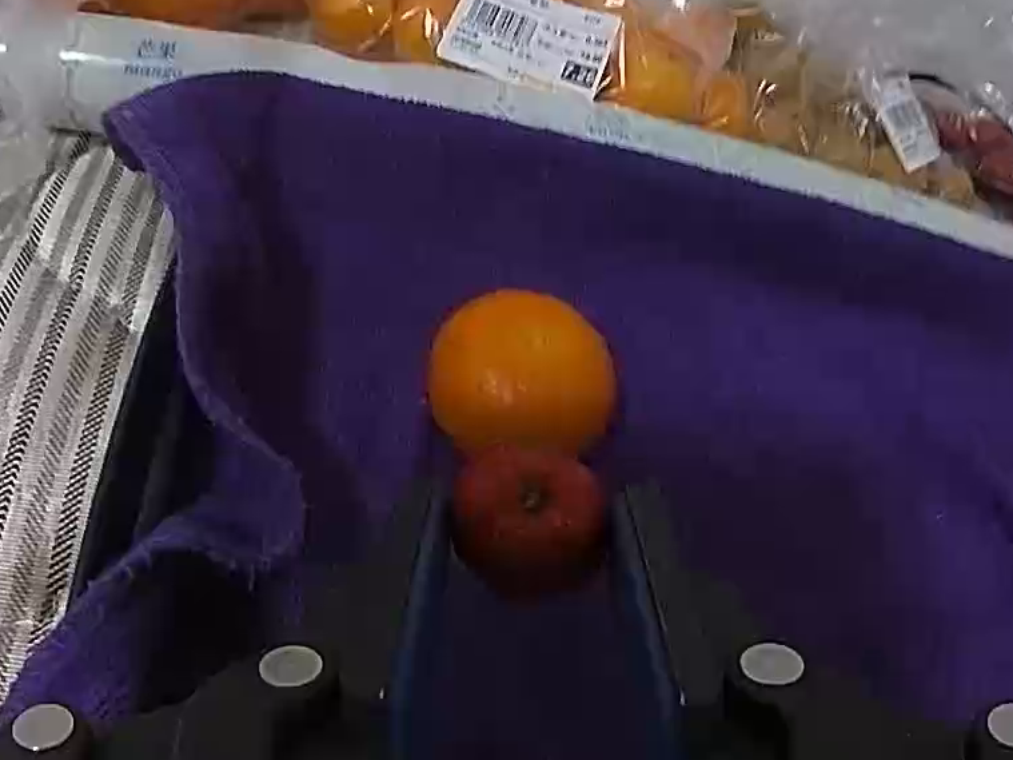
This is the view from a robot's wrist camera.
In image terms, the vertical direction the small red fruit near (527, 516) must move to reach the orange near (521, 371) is up.
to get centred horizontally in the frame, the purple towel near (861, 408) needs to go left.
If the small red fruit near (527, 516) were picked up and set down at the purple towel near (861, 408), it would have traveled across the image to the right.
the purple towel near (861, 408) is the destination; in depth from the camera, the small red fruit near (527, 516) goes farther
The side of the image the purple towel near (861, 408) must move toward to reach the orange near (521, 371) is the left.
